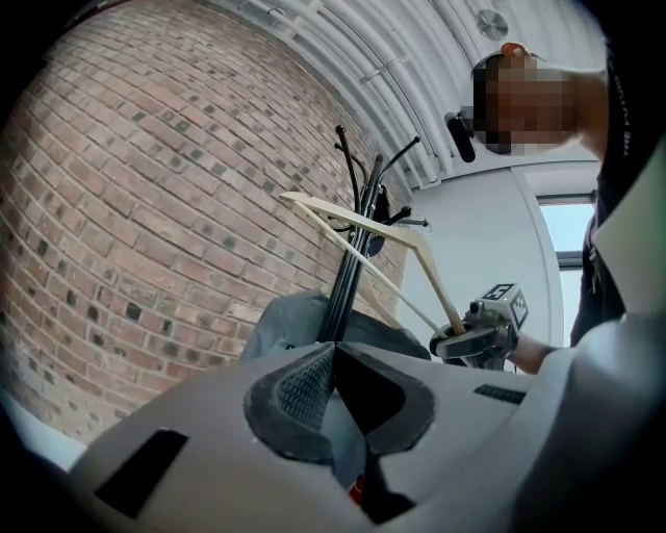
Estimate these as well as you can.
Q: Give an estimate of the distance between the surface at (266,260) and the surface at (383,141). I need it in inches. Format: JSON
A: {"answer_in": 57}
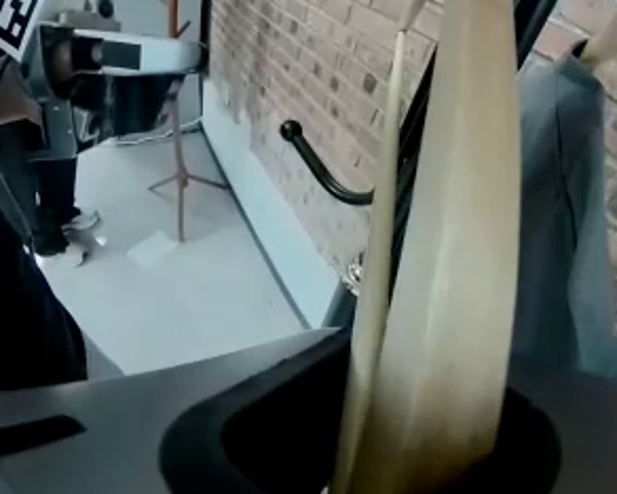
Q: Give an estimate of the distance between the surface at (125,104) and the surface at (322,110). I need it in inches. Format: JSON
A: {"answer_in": 24}
